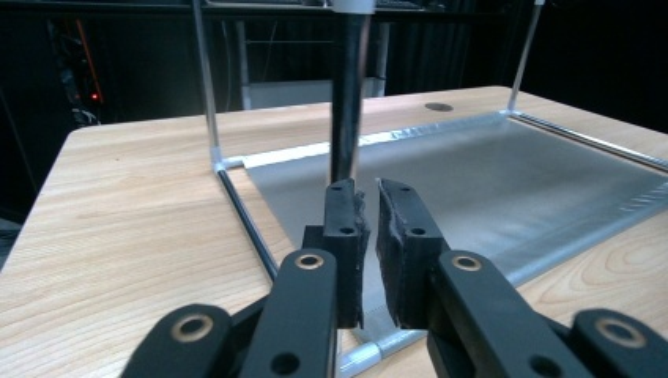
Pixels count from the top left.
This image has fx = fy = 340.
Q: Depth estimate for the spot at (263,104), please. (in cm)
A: 171.2 centimeters
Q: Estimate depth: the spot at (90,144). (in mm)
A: 411 millimeters
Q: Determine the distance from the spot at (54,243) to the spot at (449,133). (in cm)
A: 46.3 centimeters
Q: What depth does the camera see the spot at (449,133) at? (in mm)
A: 494 millimeters
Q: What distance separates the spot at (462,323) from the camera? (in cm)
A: 6.0 centimeters
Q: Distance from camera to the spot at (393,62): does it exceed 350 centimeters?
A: no
